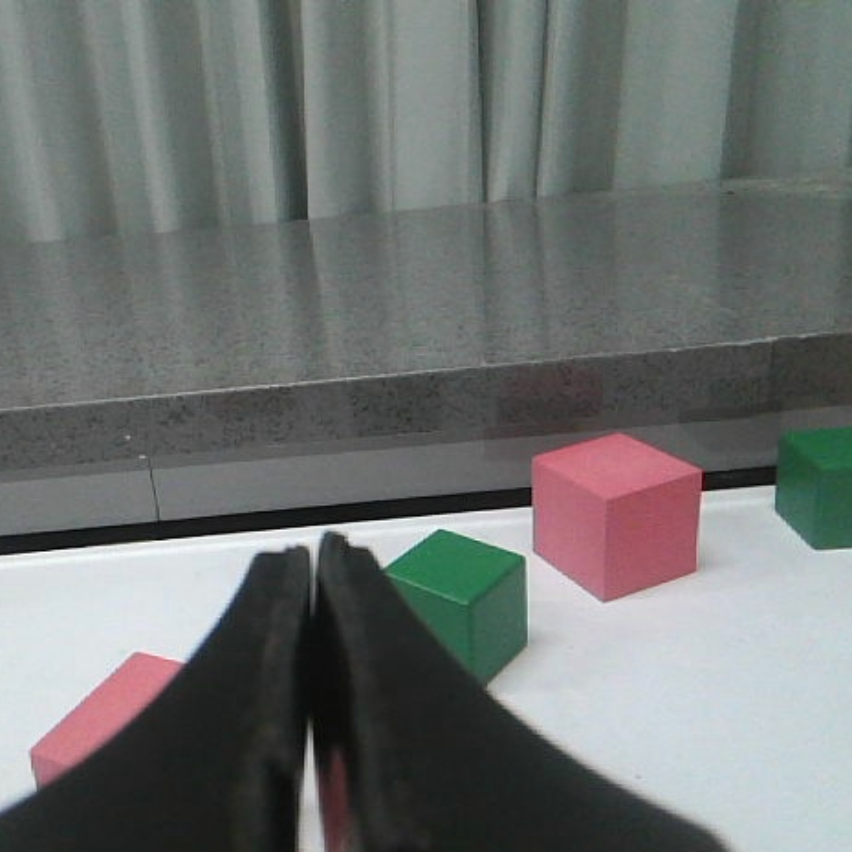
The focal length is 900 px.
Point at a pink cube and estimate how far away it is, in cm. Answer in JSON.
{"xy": [616, 502], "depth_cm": 44.3}
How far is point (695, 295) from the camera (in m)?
0.623
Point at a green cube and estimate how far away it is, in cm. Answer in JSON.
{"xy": [458, 581], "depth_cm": 40.0}
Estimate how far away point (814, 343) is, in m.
0.522
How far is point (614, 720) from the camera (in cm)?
38.3
